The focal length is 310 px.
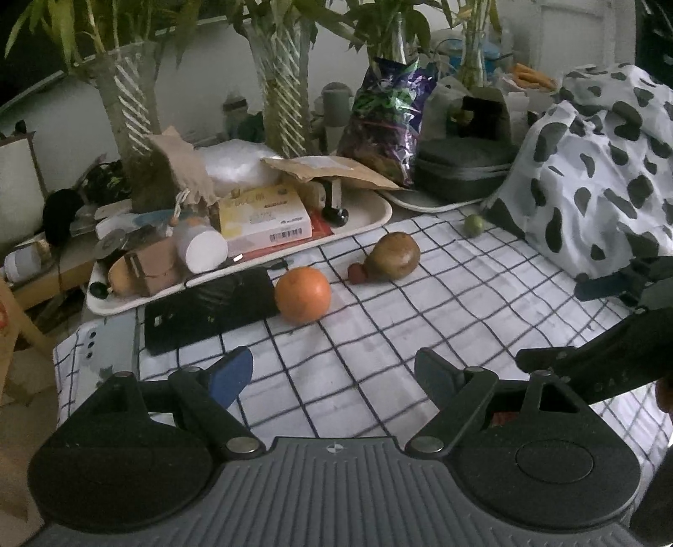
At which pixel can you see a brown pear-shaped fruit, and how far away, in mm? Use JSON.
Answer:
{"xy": [395, 256], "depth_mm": 320}

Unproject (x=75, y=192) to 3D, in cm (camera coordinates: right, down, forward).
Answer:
(-62.2, -21.1, 53.9)

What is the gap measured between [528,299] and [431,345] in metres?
0.140

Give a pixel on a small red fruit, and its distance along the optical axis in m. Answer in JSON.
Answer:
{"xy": [357, 272], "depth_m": 0.328}

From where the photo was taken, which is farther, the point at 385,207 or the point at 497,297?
the point at 385,207

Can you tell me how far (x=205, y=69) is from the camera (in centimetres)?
69.5

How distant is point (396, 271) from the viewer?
12.55 inches

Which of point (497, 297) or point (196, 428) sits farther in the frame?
point (497, 297)

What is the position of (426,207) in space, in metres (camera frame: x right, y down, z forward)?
(0.132, -0.103, 0.424)

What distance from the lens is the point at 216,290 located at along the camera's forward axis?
31.7cm

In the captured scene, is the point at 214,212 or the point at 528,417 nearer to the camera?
the point at 528,417

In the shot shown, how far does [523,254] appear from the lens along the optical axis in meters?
0.363

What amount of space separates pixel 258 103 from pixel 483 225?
2.303ft

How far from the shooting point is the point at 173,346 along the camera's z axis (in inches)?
10.69

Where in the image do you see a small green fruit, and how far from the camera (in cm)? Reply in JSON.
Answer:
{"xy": [474, 224], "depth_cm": 38.5}

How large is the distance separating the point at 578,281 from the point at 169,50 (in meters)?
1.065

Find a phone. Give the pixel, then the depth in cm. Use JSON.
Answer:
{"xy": [105, 354], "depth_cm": 25.3}

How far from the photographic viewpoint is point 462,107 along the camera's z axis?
1.688 ft

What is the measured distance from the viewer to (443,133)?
1.875ft

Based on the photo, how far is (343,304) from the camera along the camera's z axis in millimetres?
312

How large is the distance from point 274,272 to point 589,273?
40.7cm
